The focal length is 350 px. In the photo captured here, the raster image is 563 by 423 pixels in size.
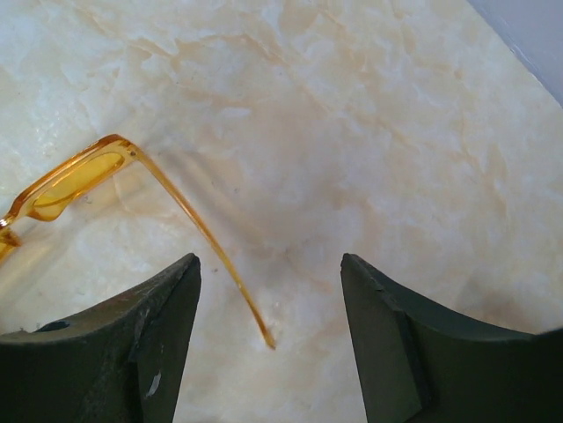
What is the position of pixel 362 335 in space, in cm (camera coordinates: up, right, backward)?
(-3.9, 2.6, -11.0)

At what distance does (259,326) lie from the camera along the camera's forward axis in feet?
0.716

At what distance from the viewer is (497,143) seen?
23.1cm

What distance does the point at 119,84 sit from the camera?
7.99 inches

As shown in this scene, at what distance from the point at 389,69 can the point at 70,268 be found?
0.764 feet

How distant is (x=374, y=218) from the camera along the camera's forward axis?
224 millimetres

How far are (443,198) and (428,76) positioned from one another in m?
0.081

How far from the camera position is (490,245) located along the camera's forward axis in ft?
0.766

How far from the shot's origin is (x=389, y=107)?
222 millimetres

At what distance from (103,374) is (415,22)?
0.823ft

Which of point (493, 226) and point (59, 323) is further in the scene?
point (493, 226)

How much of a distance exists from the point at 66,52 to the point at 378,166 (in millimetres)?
200

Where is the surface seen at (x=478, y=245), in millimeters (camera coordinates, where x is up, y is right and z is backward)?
(-21, 134, -232)

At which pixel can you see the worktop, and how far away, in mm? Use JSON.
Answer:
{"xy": [379, 115], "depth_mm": 221}

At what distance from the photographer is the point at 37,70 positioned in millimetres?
198

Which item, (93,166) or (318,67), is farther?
(318,67)

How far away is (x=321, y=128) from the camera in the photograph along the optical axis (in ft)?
0.713

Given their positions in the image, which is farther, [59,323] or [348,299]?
[348,299]
